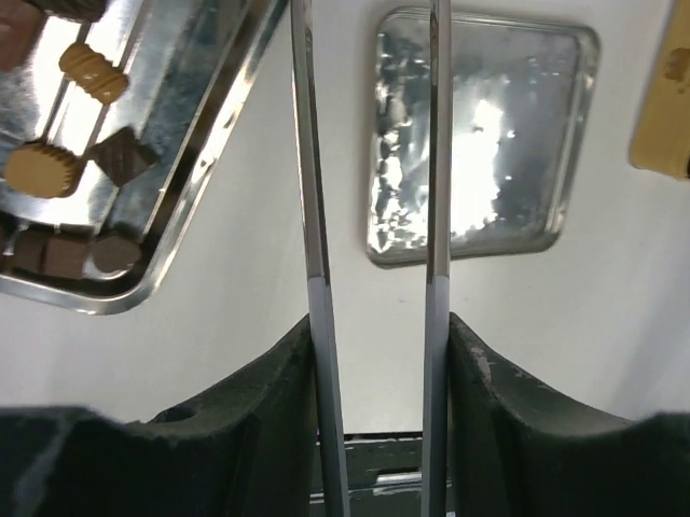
Prompt: Were the photo reflected across its vertical midline, where would the chocolate at pixel x=4, y=24 end up, right or left?
Response: Right.

Prompt: When the chocolate at pixel x=4, y=24 is dragged toward the photo's centre, which side of it trails, right or left?
Response: Left.

Prompt: To touch the long tweezers at pixel x=328, y=411, would the camera have to travel farther than the chocolate at pixel x=4, y=24 is from it?
Response: No.

